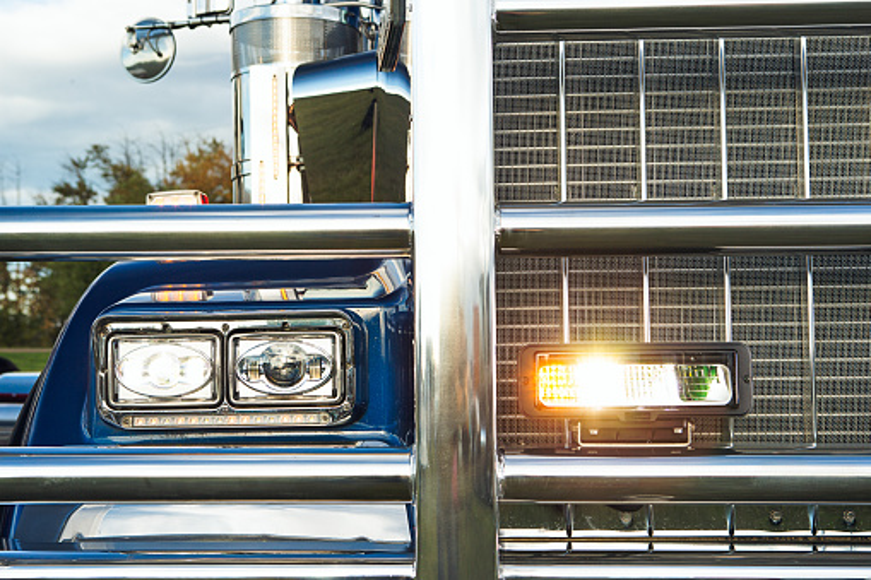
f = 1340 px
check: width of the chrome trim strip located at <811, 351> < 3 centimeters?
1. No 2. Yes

2. Yes

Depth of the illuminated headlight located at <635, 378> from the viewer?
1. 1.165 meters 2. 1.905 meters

2. 1.905 meters

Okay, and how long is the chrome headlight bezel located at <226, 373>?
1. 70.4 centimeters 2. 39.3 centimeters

2. 39.3 centimeters

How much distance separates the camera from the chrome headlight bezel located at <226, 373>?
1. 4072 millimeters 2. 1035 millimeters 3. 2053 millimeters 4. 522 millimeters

3. 2053 millimeters

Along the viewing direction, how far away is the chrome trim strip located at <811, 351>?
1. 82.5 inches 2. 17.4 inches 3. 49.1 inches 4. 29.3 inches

1. 82.5 inches

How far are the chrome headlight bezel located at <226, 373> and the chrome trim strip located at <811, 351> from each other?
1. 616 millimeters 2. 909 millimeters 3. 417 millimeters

2. 909 millimeters

